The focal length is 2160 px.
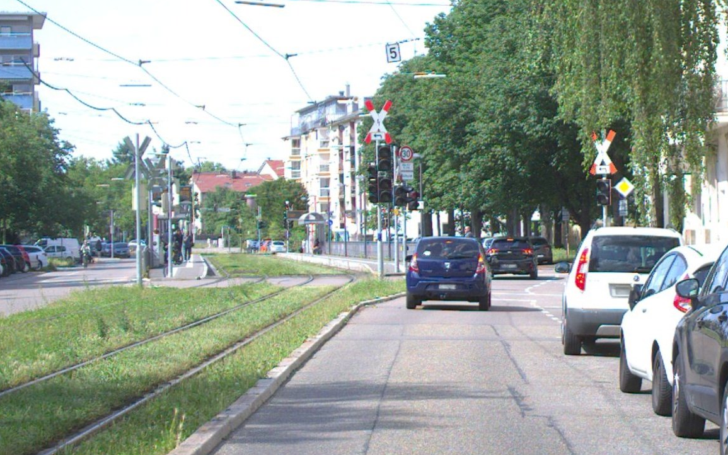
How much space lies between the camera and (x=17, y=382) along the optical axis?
70.5 feet

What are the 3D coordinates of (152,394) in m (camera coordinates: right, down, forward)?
(-1.97, 1.55, 20.21)

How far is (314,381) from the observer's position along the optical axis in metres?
22.3

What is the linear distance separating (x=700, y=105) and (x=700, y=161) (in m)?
1.07

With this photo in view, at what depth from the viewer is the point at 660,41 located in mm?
37926

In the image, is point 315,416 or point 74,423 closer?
point 74,423

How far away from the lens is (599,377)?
75.3 feet

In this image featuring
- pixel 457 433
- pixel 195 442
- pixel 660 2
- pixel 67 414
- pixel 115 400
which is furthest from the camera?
pixel 660 2

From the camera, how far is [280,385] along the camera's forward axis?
66.5 feet

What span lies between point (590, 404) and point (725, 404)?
504 centimetres

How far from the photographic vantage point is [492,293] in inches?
1705

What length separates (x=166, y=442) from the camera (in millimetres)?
15107

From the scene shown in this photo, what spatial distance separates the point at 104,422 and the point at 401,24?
1232 inches

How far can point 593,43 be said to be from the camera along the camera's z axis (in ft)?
136

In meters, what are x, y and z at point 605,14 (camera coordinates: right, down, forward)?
(4.23, -3.72, 37.85)

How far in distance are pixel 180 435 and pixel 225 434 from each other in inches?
22.5

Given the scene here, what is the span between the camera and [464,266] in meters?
43.2

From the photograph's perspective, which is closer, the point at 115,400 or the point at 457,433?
the point at 457,433

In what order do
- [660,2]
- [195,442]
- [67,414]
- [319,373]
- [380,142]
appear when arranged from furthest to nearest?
1. [380,142]
2. [660,2]
3. [319,373]
4. [67,414]
5. [195,442]

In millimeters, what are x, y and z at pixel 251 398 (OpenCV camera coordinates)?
(-977, 1478, 18778)

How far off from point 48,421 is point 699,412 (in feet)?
16.6

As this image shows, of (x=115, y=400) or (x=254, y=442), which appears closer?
(x=254, y=442)

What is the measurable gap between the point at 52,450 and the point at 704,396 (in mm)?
4716
